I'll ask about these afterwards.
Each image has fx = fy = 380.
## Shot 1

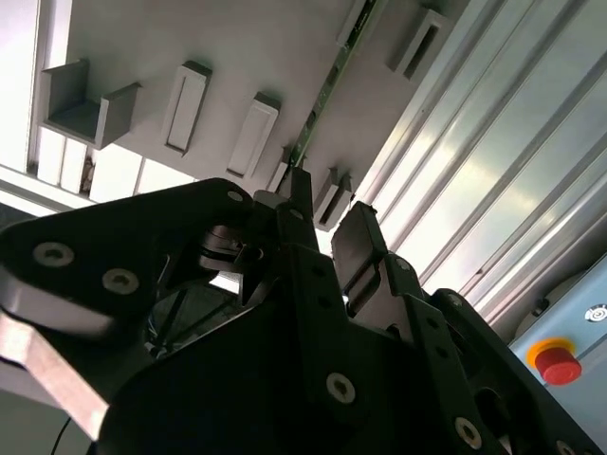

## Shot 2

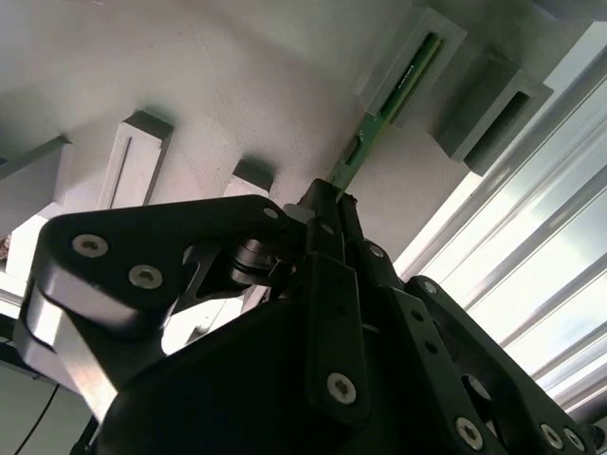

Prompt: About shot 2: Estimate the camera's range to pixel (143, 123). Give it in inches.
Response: Seen from the camera, pixel (143, 123) lies at a depth of 5.9 in.

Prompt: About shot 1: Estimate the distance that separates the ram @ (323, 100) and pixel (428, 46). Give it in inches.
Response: Between the ram @ (323, 100) and pixel (428, 46), the distance is 2.6 in.

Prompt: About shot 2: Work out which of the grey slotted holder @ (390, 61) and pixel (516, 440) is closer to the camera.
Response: In the comparison between the grey slotted holder @ (390, 61) and pixel (516, 440), the closer to the camera is pixel (516, 440).

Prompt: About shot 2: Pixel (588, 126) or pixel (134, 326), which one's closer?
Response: Pixel (134, 326) and pixel (588, 126) differ in depth, and the closer of them is pixel (134, 326).

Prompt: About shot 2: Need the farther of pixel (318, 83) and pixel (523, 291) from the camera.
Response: Of pixel (318, 83) and pixel (523, 291), the one with the larger depth is pixel (523, 291).

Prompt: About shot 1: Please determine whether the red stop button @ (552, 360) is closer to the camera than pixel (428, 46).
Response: No.

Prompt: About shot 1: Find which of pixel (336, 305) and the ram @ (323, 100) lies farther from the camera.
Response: Ranking pixel (336, 305) and the ram @ (323, 100) by depth, the farther comes out as the ram @ (323, 100).

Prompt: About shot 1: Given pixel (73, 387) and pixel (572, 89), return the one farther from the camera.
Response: From the camera's viewpoint, the farther of pixel (73, 387) and pixel (572, 89) is pixel (572, 89).

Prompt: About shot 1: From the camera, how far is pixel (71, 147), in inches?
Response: The distance from the camera to pixel (71, 147) comes out to 10.7 in.

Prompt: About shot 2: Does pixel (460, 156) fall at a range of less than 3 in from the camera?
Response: No.

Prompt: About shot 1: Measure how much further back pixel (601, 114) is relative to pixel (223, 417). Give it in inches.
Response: Pixel (601, 114) is more remote from the camera than pixel (223, 417) by 7.2 in.

